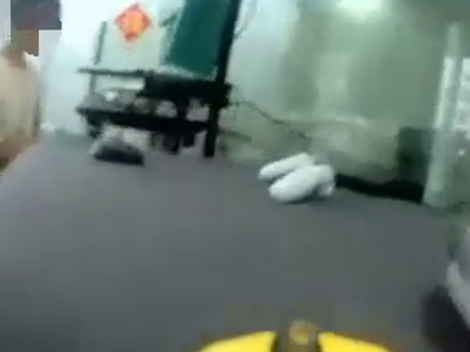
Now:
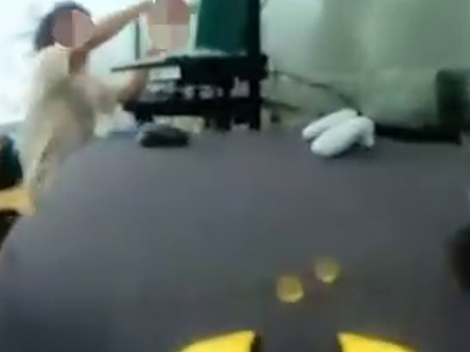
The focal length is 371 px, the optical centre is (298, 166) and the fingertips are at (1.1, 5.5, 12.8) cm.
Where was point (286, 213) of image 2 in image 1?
[251, 258]
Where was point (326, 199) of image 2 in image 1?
[290, 248]
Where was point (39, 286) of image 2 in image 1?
[5, 284]
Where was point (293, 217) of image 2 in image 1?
[258, 263]
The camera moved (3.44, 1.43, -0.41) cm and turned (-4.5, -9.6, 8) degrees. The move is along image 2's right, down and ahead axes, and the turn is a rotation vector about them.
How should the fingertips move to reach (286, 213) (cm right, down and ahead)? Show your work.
Same point in image 1: (251, 258)
Lens distortion: small
Corrected for the turn = (251, 258) rotated by (4.5, 9.6, -8) degrees = (324, 229)
Parallax in x = 324 - 286 = 38 px
Pixels from centre = 324 - 298 = 26 px
Depth = (focal length * move right - pixels from centre * move ahead) / parallax = (371 * 3.44 - 26 * (-0.41)) / 38 = (1276.24 - (-10.66)) / 38 = 1286.9 / 38 = 33.9 cm
Right of the camera = (x - centre x) * depth / focal length = (286 - 298) * 33.9 / 371 = -1.1 cm
Down from the camera = (y - centre y) * depth / focal length = (213 - 166) * 33.9 / 371 = 4.3 cm
From the fingertips = (right, down, depth) - fingertips = (-1.1, 4.3, 33.9) - (1.1, 5.5, 12.8) = (-2.2, -1.2, 21.1) cm
Between the fingers? no
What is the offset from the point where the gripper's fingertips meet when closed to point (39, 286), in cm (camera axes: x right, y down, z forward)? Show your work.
Same point in image 1: (5, 284)
Lens distortion: too large to triangulate
Depth ~ 19.5 cm
Right of the camera ~ -17.4 cm
Down from the camera ~ 8.1 cm
From the fingertips = (right, down, depth) - fingertips = (-17.4, 8.1, 19.5) - (1.1, 5.5, 12.8) = (-18.5, 2.6, 6.7) cm
Between the fingers? no
